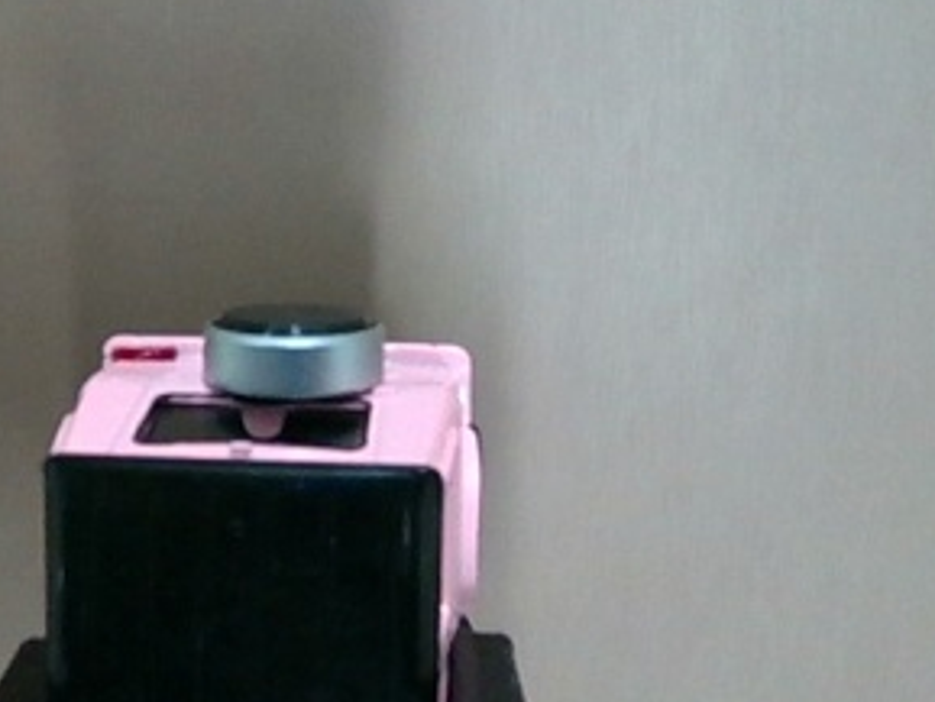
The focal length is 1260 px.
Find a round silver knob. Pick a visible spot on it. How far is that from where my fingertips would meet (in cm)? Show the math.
Where the fingertips would meet: at (261, 701), depth ≈ 16.4 cm
Round silver knob: at (270, 351), depth ≈ 14.1 cm
Forward = object depth - fingertip depth = 14.1 - 16.4 = -2.3 cm
Right of the fingertips ≈ 0.2 cm
Down from the fingertips ≈ -4.8 cm
Distance = sqrt(forward^2 + right^2 + down^2) = sqrt((-2.3)^2 + 0.2^2 + (-4.8)^2) = 5.3 cm
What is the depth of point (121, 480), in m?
0.128
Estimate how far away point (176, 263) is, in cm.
21.7
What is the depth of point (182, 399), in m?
0.144
